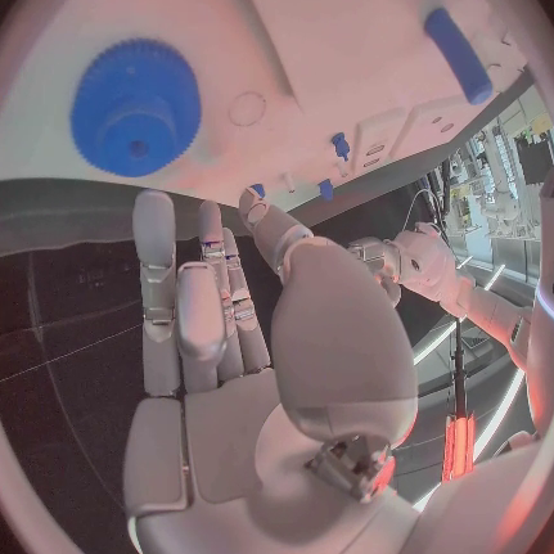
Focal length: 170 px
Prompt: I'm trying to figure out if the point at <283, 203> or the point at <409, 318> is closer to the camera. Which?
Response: The point at <283, 203>.

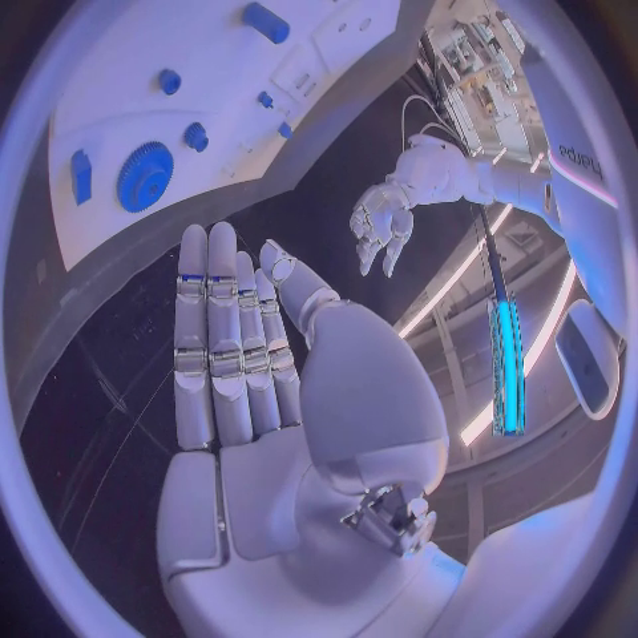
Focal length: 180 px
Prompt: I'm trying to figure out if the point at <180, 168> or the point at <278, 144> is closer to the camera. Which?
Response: The point at <180, 168>.

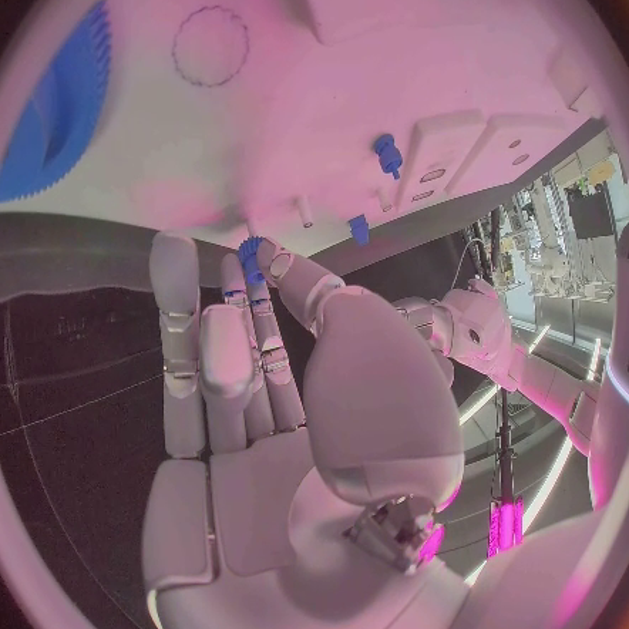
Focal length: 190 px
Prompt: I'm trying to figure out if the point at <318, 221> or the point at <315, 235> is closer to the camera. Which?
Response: The point at <318, 221>.

